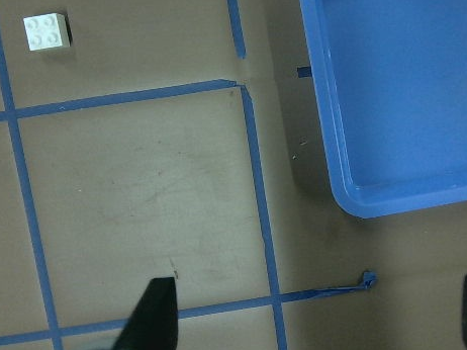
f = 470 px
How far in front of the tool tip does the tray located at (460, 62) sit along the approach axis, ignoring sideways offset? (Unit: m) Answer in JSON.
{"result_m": 0.342}
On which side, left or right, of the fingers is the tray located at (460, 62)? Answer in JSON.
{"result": "right"}
